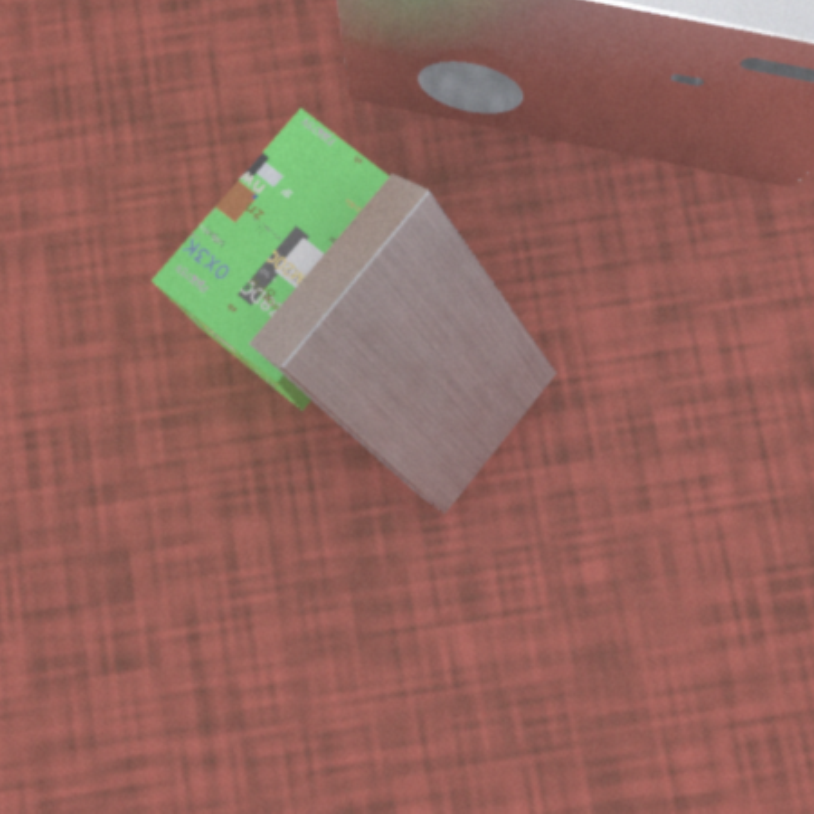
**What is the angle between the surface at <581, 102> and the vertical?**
Roughly 0 deg.

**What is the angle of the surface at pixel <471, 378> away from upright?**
Roughly 35 deg.

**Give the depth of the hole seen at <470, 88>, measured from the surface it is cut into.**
Roughly 1.3 cm.

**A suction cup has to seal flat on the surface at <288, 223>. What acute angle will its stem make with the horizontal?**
Roughly 90 deg.

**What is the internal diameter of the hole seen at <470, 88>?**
Roughly 3.8 cm.

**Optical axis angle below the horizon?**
Roughly 83 deg.

